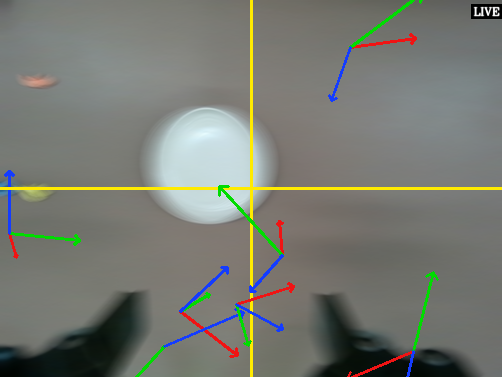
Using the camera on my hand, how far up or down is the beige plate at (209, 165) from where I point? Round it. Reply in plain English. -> In the wrist view, the vertical jog that puts the tool tip in line with the beige plate at (209, 165) is 2 inches up.
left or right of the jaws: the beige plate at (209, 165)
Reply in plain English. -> Relative to the end effector, the beige plate at (209, 165) falls on the left.
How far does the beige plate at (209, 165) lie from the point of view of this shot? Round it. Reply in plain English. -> In this image, the depth of the beige plate at (209, 165) is roughly 21 inches.
